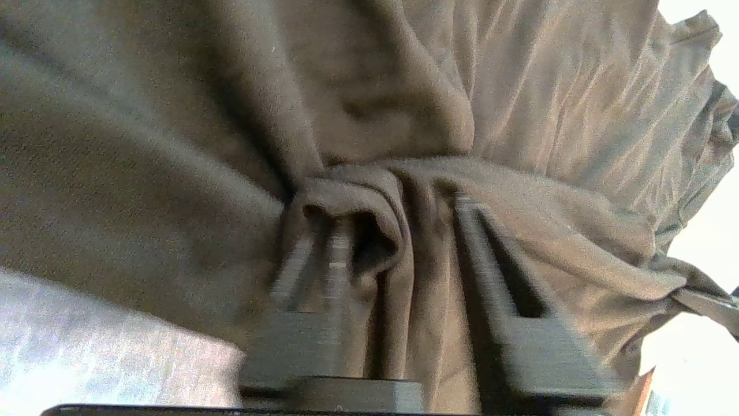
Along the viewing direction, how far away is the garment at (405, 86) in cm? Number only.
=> 11.1
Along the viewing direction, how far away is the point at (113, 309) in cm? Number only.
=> 9.5
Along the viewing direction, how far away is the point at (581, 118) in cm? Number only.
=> 20.2
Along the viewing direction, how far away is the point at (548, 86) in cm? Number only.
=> 16.9
